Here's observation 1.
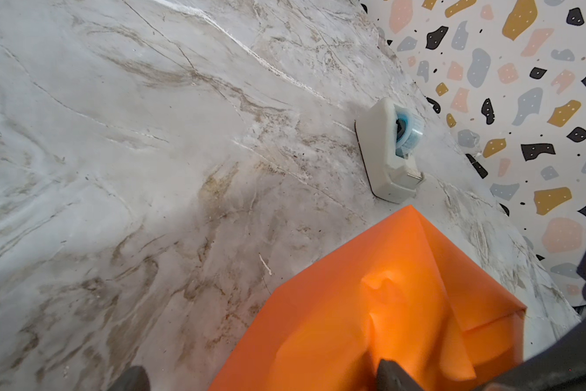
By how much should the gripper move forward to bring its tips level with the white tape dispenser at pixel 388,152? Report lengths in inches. 10.8 inches
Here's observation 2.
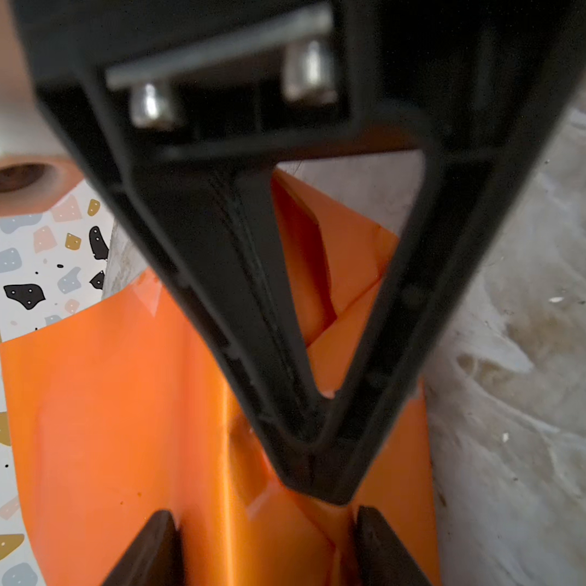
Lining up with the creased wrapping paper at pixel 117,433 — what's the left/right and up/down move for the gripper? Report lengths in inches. Left by 2.1 inches, up by 0.0 inches
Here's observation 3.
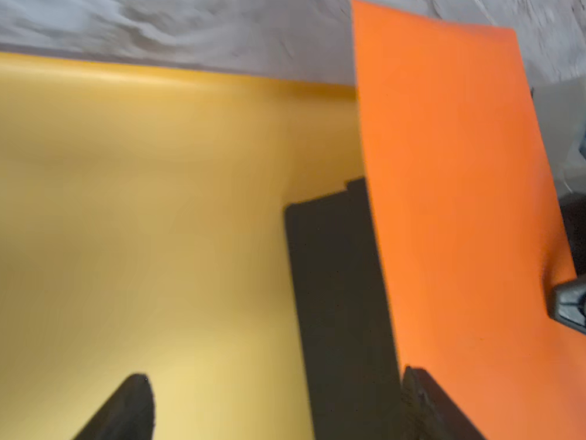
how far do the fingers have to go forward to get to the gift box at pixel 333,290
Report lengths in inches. 2.6 inches
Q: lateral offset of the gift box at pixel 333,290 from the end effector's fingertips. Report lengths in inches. Right by 0.9 inches
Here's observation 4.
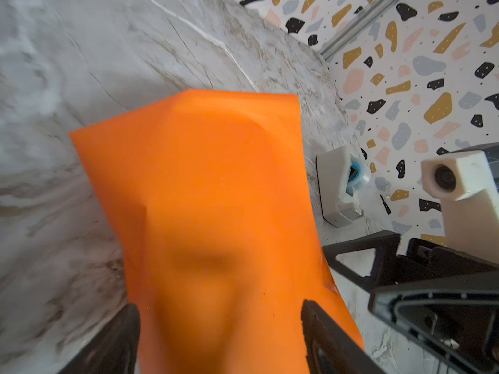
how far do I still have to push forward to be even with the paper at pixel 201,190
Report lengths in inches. 1.8 inches
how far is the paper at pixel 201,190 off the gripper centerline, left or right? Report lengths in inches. Left by 0.5 inches
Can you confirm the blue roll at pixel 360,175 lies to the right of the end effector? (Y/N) Y
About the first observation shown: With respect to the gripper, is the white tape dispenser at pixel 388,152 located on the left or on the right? Right
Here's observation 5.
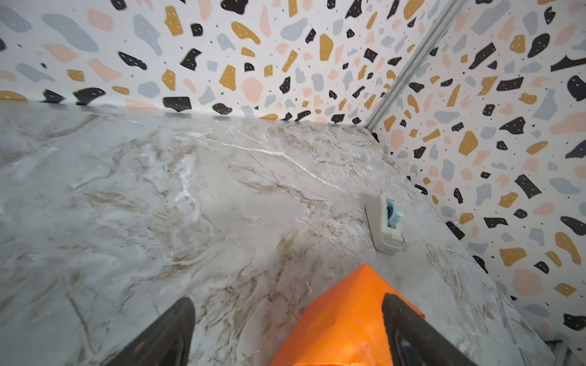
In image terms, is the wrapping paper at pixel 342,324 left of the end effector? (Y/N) N
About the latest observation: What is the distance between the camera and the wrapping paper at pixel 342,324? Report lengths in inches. 7.0 inches
